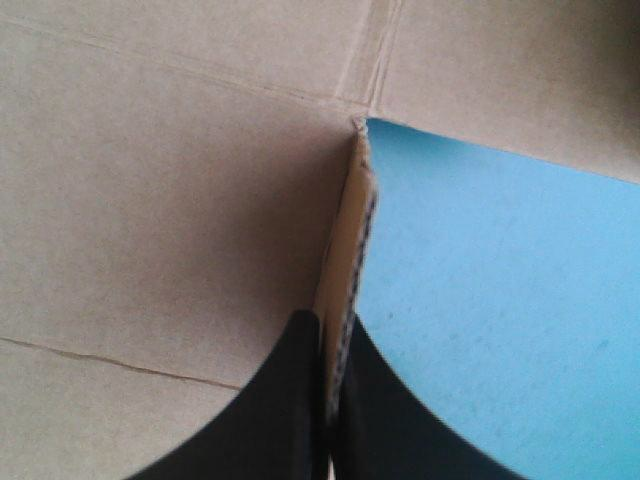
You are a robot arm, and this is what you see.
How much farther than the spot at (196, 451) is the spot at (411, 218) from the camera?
0.162 metres

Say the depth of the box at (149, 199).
0.199 metres

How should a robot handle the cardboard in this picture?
Grip it gently to avoid crushing it

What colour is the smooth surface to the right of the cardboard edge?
The smooth surface is bright blue.

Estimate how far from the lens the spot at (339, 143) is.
0.209 metres

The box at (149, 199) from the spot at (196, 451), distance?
0.149 metres

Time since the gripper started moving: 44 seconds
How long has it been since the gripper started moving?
It has been 44 seconds since the gripper started moving.

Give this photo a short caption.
Close-up of folded cardboard

